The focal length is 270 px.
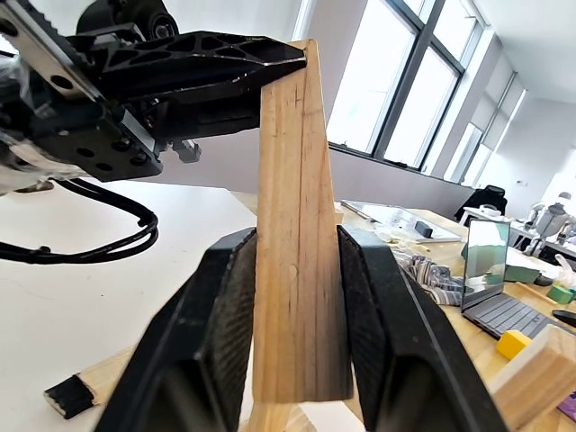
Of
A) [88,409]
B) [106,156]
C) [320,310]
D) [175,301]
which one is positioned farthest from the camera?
[88,409]

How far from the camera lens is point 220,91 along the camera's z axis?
113mm

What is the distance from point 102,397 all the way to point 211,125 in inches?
11.15

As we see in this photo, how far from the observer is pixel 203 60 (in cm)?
10.8

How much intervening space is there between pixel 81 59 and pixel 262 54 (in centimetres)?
6.7

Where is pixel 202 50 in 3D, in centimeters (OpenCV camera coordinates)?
(-3.6, -6.9, 10.8)

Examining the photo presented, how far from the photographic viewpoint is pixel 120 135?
0.109 m

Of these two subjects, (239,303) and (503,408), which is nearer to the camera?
(239,303)

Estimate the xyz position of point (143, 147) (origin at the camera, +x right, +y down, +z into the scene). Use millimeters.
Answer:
(-66, -34, 120)

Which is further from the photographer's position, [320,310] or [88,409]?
[88,409]

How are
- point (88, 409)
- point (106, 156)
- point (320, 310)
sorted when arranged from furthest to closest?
point (88, 409)
point (106, 156)
point (320, 310)

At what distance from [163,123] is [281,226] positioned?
0.080 metres

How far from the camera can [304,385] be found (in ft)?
0.265

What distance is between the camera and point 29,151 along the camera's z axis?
118mm

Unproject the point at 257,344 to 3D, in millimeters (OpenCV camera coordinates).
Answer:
(-11, 37, 85)

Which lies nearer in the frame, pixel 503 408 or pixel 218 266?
pixel 218 266

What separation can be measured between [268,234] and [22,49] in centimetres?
9.2

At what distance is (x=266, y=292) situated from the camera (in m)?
0.089

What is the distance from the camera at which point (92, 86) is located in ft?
0.331

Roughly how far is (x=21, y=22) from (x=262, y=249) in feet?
0.306

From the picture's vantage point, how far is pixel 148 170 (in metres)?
0.132

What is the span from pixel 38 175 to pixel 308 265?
0.473 feet

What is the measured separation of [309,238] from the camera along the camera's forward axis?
0.314 feet
